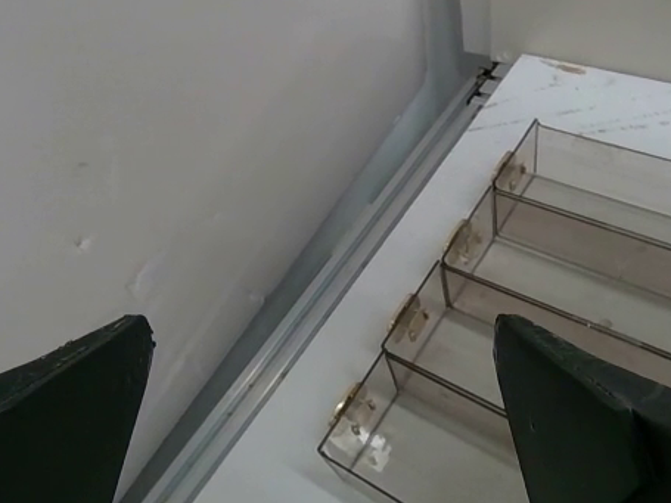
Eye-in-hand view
How far from the camera would you say pixel (139, 385) is?
(A) 5.7 in
(B) 3.3 in
A
How far from the camera would you say the white side wall at (87, 123) is?
(A) 13.6 in
(B) 9.4 in
A
How far from the camera would you say pixel (24, 130) is?
(A) 37.6 in
(B) 21.5 in
(C) 12.4 in
C
How far from the camera would you say pixel (363, 494) is?
(A) 15.4 in
(B) 8.4 in
(C) 4.5 in
A
How far from the camera would you say pixel (581, 145) is?
(A) 12.3 in
(B) 27.4 in
(C) 8.3 in
(D) 18.4 in
D
How far from the camera would you say pixel (390, 33) is?
(A) 9.1 in
(B) 24.3 in
(C) 5.6 in
(D) 14.9 in
B
Is pixel (429, 174) more in the foreground than pixel (323, 329)?
(A) Yes
(B) No
B
